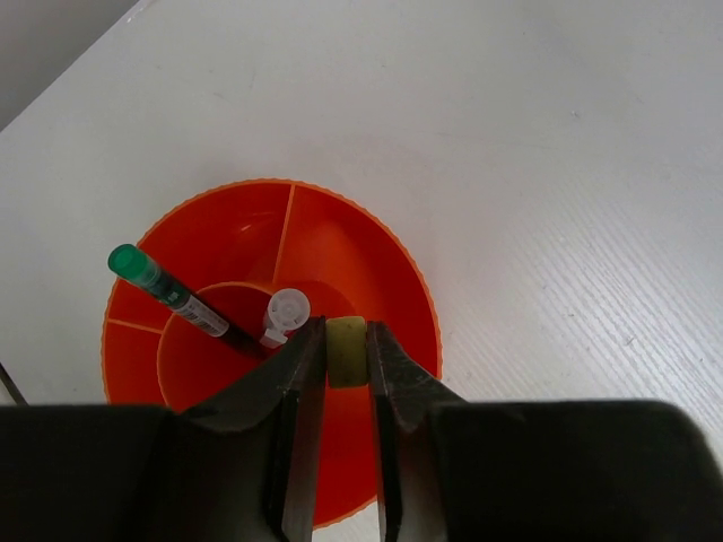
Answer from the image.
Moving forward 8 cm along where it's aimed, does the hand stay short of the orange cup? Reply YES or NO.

NO

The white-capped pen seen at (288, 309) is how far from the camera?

14.4 cm

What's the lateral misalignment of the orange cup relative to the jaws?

1.0 cm right

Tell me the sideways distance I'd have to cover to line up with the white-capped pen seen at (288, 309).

1.9 cm left

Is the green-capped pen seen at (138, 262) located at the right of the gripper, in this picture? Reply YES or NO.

NO

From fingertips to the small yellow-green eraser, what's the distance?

1.2 cm

